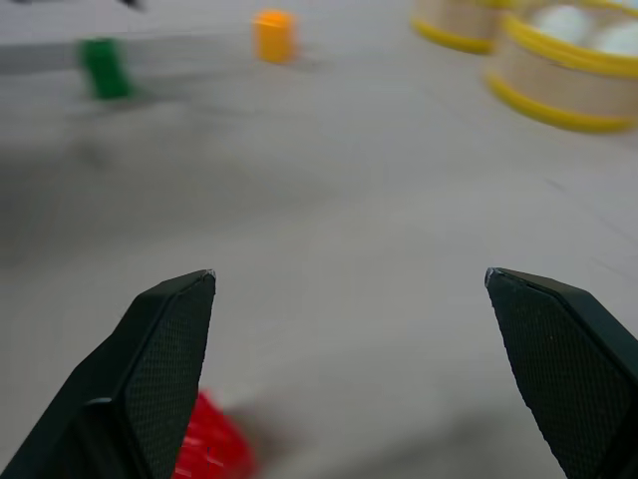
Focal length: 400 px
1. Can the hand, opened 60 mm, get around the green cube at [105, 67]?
yes
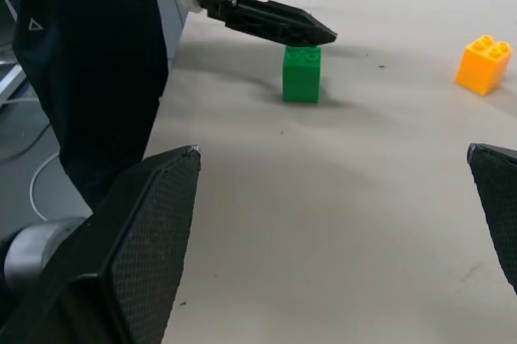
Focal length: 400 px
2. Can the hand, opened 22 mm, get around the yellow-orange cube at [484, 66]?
no
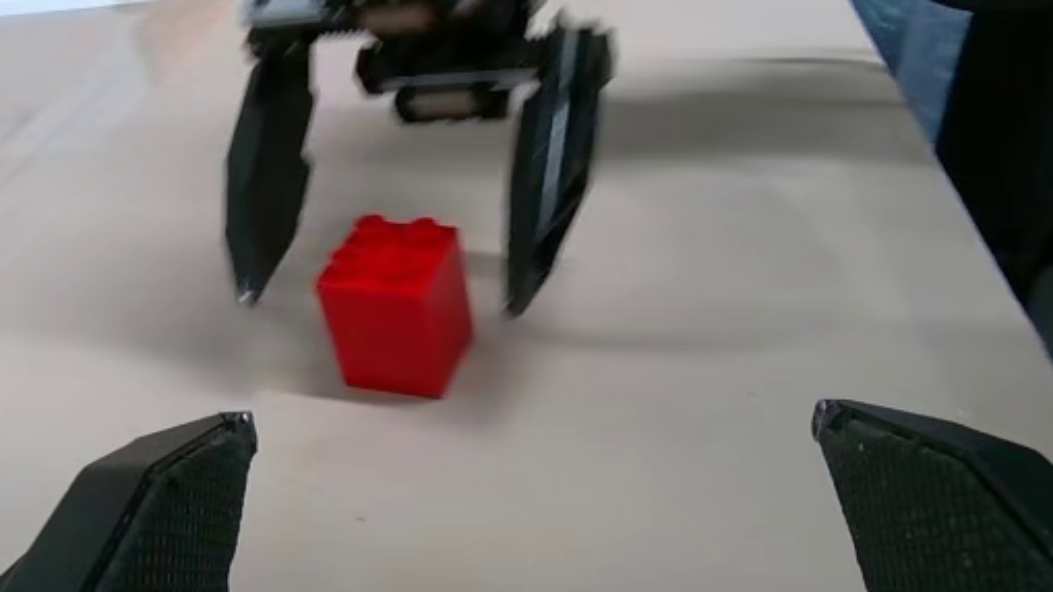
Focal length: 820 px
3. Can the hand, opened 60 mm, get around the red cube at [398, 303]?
yes
